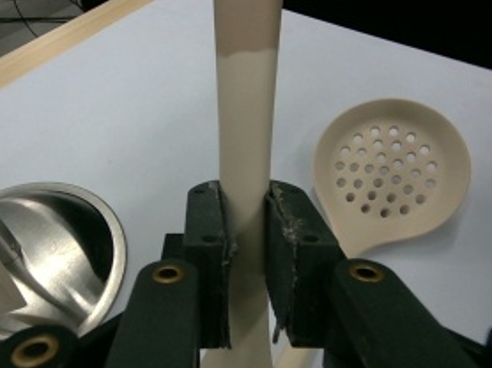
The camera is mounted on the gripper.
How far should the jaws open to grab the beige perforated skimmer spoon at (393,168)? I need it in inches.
Approx. 4.0 in.
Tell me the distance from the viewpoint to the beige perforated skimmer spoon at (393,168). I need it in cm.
Approx. 27.3 cm.
